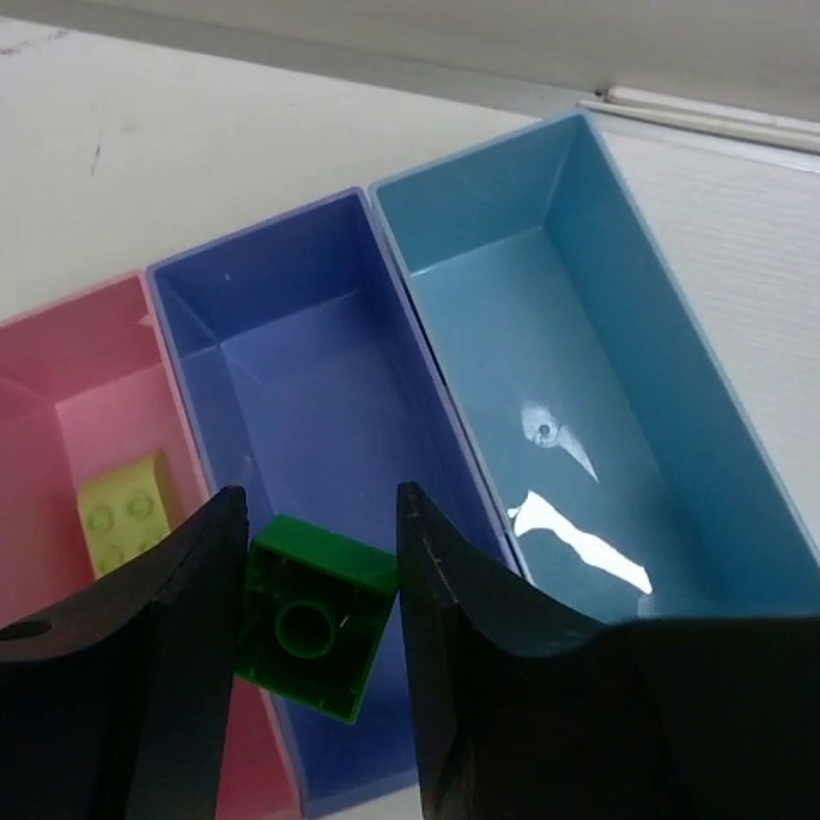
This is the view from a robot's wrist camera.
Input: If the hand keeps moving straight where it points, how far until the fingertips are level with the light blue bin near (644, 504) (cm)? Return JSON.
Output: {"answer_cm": 4.9}
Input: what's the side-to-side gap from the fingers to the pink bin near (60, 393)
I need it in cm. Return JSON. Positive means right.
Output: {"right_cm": -11.0}
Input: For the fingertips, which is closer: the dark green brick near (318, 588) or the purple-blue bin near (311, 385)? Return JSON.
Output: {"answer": "dark green brick"}
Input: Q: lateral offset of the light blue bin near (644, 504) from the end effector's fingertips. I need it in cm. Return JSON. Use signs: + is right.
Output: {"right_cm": 11.3}
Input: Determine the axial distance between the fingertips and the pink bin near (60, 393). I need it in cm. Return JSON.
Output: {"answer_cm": 10.1}
